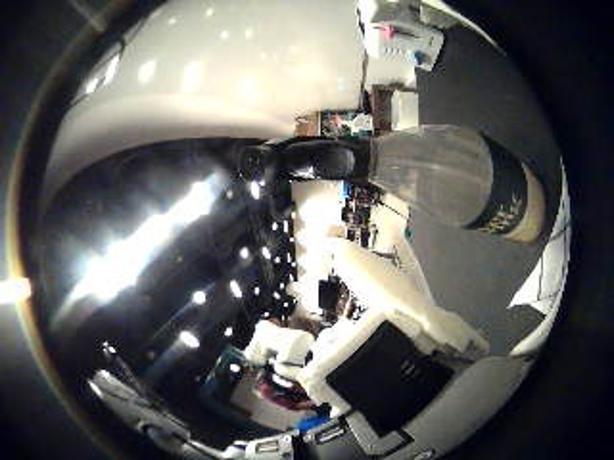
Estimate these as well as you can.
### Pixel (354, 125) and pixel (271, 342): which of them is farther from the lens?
Pixel (354, 125).

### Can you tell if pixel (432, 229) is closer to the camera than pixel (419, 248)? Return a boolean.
True

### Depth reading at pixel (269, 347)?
40.3 centimeters.

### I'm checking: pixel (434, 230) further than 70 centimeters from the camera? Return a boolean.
False

